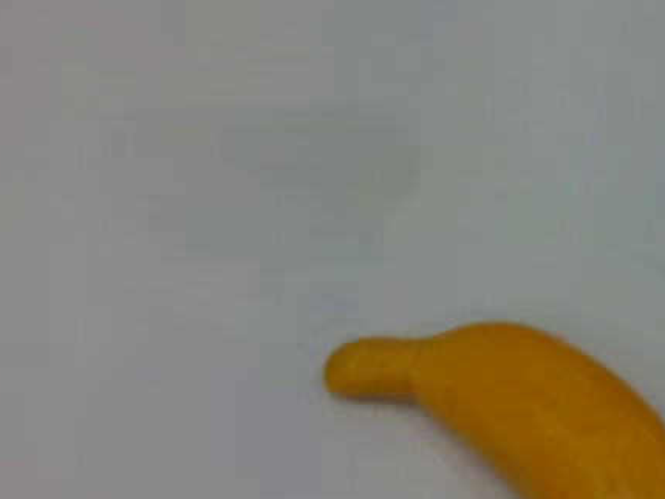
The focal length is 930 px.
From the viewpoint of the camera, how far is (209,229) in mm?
298

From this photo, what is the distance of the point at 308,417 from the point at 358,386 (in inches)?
0.67

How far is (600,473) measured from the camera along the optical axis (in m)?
0.203

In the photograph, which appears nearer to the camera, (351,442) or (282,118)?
(351,442)

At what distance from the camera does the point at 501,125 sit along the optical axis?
301 mm

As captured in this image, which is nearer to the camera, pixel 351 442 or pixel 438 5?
pixel 351 442

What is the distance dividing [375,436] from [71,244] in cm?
11.8

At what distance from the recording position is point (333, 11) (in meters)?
0.343

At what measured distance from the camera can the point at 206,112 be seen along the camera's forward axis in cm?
32.6

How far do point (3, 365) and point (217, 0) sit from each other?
0.157 meters

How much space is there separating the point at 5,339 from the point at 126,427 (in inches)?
2.02

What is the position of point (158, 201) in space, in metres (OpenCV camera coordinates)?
(-0.057, -0.016, 0.308)

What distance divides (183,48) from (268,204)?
83 mm

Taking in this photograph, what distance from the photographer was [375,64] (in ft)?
1.067

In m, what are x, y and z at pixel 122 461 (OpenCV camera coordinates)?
(-0.057, 0.057, 0.260)

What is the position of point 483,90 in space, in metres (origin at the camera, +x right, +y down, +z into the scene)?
(0.051, -0.053, 0.311)

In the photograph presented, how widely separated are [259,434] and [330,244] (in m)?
0.062

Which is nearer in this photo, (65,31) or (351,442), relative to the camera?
(351,442)

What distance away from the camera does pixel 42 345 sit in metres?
0.283

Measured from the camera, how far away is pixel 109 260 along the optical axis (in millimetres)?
297

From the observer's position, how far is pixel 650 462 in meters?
0.203
